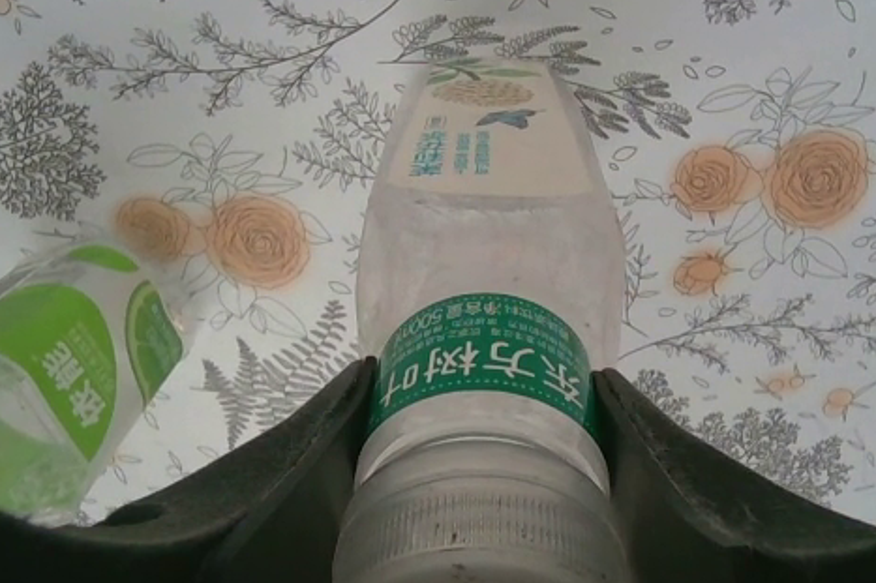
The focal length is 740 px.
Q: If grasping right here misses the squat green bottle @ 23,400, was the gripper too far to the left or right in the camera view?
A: right
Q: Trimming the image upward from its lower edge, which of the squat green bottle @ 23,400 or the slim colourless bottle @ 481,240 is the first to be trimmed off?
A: the squat green bottle
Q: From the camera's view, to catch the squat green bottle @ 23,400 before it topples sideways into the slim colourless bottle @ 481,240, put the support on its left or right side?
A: right
